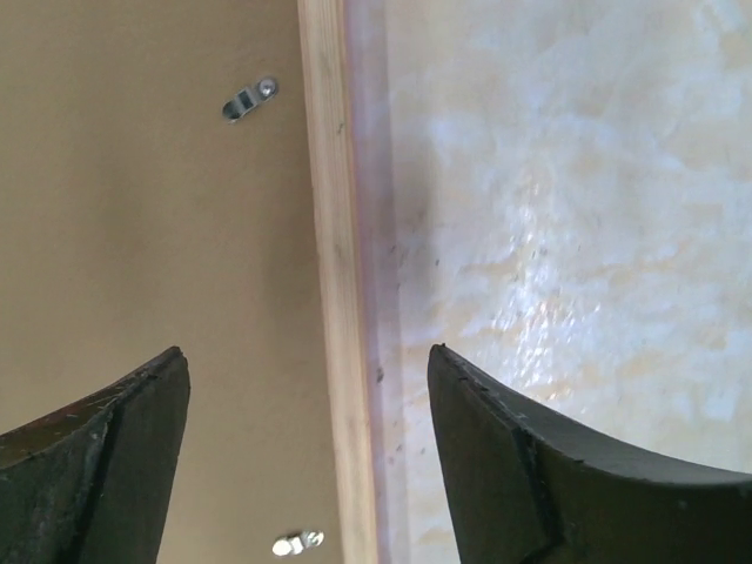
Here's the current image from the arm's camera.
**Question:** Depth reading at the board at (59,212)? Answer in a sentence.
**Answer:** Seen from the camera, the board at (59,212) lies at a depth of 0.222 m.

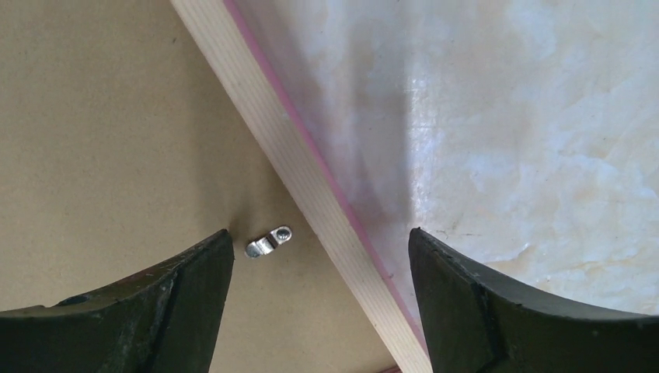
**Question:** Depth reading at the small silver metal turn clip? Answer in a sentence.
**Answer:** Seen from the camera, the small silver metal turn clip lies at a depth of 0.158 m.

